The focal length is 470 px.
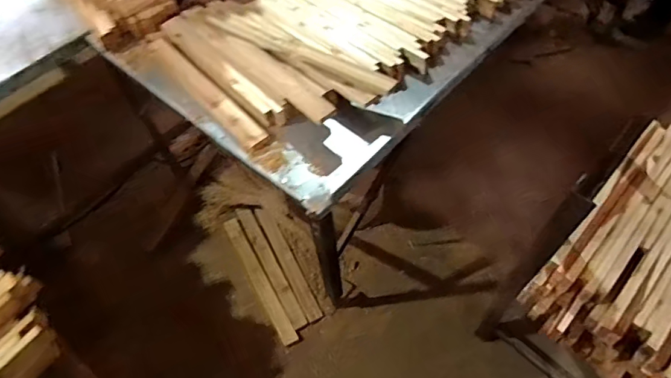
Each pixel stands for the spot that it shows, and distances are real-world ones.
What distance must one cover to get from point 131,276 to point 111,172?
17.64 inches

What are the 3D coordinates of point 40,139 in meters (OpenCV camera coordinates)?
(-1.191, -0.198, 1.890)

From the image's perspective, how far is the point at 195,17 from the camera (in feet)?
4.171

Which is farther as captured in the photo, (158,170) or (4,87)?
(158,170)

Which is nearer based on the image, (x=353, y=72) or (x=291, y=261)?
(x=353, y=72)

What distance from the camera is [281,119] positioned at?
111.1 cm

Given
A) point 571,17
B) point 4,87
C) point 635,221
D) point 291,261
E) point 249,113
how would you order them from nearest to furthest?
point 635,221, point 249,113, point 4,87, point 291,261, point 571,17

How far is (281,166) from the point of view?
103.9cm

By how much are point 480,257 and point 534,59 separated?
1.066 meters

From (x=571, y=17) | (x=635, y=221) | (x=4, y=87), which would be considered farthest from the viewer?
(x=571, y=17)

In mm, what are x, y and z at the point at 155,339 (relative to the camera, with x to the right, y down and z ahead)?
(-529, 444, 1382)

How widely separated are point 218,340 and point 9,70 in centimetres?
95.4

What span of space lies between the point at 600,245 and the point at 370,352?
0.743 metres

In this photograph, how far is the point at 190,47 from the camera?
4.058 ft

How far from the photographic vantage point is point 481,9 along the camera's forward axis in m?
1.298

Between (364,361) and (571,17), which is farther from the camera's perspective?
(571,17)

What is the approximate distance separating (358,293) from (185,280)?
558 millimetres

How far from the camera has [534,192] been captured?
1661mm

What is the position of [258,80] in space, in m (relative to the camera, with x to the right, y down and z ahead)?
(-0.187, -0.264, 1.137)

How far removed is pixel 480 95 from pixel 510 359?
0.864 meters

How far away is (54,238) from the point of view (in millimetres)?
1510

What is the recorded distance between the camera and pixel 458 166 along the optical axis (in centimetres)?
179.3

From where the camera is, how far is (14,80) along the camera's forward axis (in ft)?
4.237
